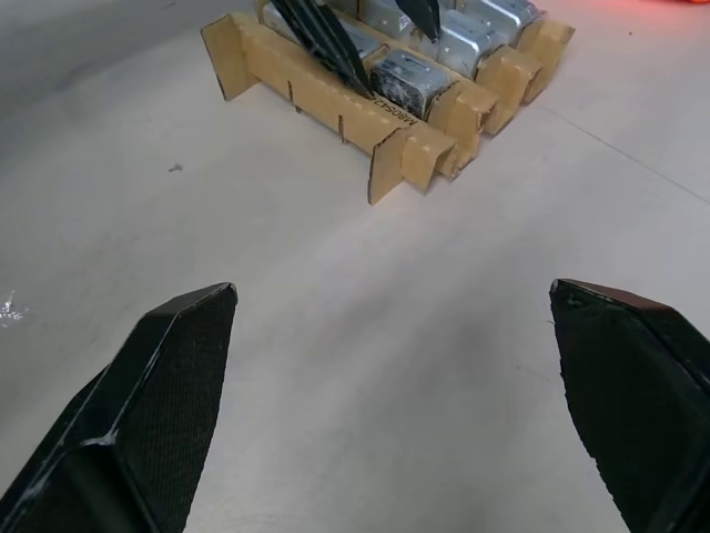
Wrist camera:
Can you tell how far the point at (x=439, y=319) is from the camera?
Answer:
22.0 centimeters
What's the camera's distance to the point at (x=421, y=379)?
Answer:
20.4 centimeters
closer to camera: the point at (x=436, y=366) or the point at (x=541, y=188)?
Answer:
the point at (x=436, y=366)
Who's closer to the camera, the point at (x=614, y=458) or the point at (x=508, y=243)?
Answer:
the point at (x=614, y=458)
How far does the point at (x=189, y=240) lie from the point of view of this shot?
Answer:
25.0 centimeters
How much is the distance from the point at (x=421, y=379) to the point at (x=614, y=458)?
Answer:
13.2 centimeters
